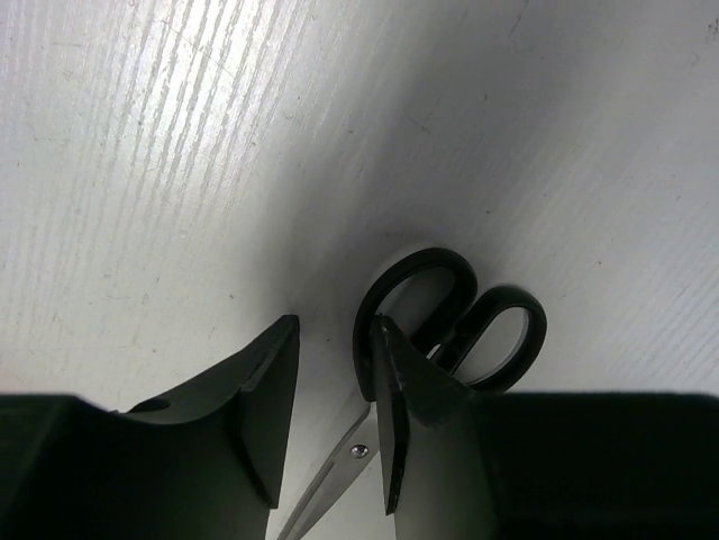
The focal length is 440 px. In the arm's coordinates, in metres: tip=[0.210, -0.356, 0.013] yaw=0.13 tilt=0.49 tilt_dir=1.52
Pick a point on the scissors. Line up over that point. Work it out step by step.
Scissors: at (449, 321)
Going straight down, the gripper lands at: (334, 321)
Gap right in the picture ~ 0.038 m
Gap up in the picture ~ 0.001 m
Picture right, in the arm's axes = (cos(yaw), sin(yaw)) = (cos(0.13), sin(0.13)) = (0.992, 0.130)
Picture up, in the arm's axes = (-sin(yaw), cos(yaw)) = (-0.130, 0.992)
Move = gap right * picture right + gap up * picture up = 0.038 * (0.992, 0.130) + 0.001 * (-0.130, 0.992) = (0.038, 0.006) m
Goal = tip + move = (0.210, -0.356) + (0.038, 0.006) = (0.248, -0.350) m
Distance to move = sqrt(0.038**2 + 0.006**2) = 0.038 m
Lined up already (within 0.02 m)? 0.038 >= 0.02, so no
